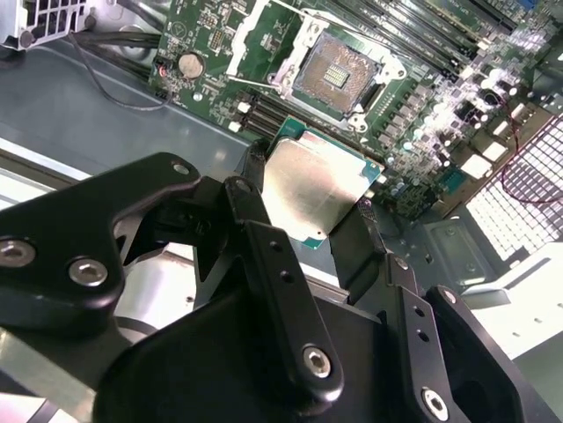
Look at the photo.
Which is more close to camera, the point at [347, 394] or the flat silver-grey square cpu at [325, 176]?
That would be the point at [347, 394].
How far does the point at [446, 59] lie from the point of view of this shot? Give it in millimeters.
The depth is 282 mm.
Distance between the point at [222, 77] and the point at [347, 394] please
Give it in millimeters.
286 mm or so.
